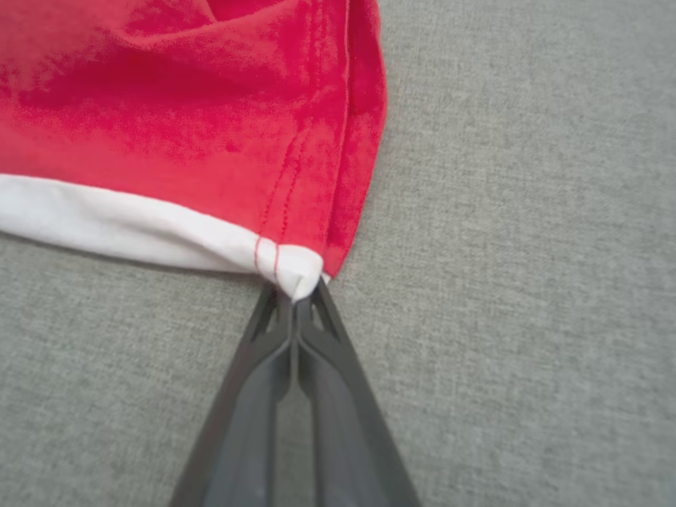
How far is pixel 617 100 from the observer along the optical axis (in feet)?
0.509

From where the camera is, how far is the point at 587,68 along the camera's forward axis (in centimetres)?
16.5

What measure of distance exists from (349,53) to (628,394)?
12.6 centimetres

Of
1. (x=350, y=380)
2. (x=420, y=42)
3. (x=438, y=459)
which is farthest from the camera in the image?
(x=420, y=42)

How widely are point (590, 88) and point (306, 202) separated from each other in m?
0.120

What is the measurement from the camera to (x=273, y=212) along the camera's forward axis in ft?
0.362

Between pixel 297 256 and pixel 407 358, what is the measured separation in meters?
0.036

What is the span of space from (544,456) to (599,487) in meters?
0.012

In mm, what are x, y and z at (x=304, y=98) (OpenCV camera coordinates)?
(-11, -53, 134)

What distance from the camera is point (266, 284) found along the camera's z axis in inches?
3.97

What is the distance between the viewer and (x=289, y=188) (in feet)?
0.378

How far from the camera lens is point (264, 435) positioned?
61 mm

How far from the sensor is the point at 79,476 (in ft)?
0.266

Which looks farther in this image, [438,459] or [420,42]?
[420,42]

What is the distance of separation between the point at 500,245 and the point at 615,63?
0.110 metres

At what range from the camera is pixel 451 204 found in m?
0.124

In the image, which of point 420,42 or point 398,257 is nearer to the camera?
point 398,257

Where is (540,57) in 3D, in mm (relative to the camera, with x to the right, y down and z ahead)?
(80, -78, 167)

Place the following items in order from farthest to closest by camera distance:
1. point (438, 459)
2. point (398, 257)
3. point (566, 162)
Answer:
point (566, 162) → point (398, 257) → point (438, 459)

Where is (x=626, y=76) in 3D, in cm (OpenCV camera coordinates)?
(11.0, -6.8, 16.5)

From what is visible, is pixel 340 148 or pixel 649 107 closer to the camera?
pixel 340 148

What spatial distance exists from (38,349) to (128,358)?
0.081 ft

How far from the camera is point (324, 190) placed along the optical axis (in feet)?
0.380
